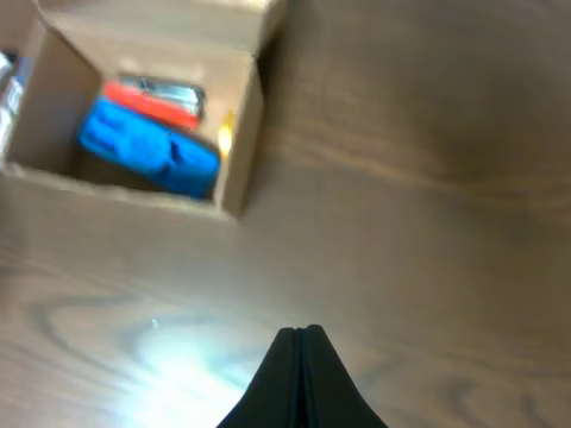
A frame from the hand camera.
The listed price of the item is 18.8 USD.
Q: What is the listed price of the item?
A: 18.8 USD
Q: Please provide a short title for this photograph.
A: Open Cardboard Box on Wooden Surface
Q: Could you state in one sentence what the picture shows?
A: The picture shows a blurry view of a wooden surface with an open cardboard box containing several colourful items, and a dark gripper tip at the bottom edge.
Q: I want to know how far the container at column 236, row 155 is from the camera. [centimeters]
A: 34.5 centimeters
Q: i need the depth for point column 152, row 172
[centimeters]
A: 39.7 centimeters
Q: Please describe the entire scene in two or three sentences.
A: An open cardboard box stands at the upper left of a brown wood-grain surface, holding a blue item, a red and silver item, and a small yellow item. A dark, pointed gripper protrudes from the bottom edge of the view, and a bright reflection appears on the surface near it. The image is somewhat blurry, and much of the surface is empty.
